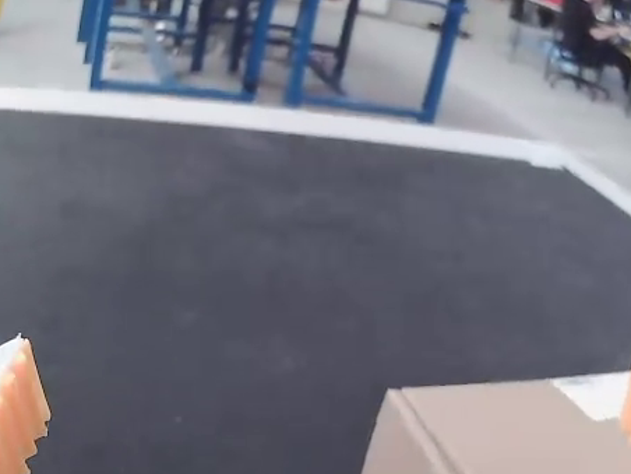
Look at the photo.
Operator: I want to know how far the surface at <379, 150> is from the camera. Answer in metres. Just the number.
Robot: 1.082
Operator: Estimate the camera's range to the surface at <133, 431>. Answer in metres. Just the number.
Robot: 0.431
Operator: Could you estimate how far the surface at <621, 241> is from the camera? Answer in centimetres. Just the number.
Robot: 95.5
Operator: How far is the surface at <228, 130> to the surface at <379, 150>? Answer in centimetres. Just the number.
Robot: 21.6
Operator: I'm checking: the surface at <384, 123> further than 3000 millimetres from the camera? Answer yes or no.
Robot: no
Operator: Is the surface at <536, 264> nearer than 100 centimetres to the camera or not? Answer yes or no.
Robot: yes
